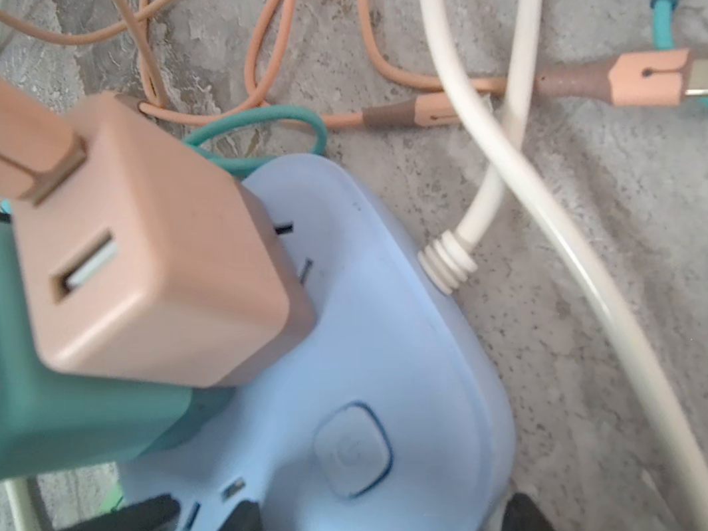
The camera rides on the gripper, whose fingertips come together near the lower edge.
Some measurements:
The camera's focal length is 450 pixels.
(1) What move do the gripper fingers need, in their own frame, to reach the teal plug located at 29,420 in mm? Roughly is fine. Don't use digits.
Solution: Left: fifty-one millimetres; up: thirty-eight millimetres; back: ten millimetres
